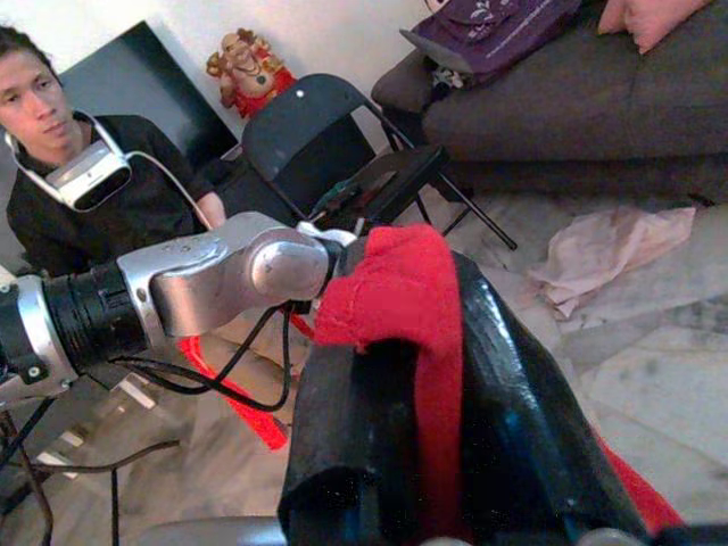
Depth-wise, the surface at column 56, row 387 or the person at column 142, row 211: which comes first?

the surface at column 56, row 387

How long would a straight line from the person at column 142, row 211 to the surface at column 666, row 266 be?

about 117.2 centimetres

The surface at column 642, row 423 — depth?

about 84.2 centimetres

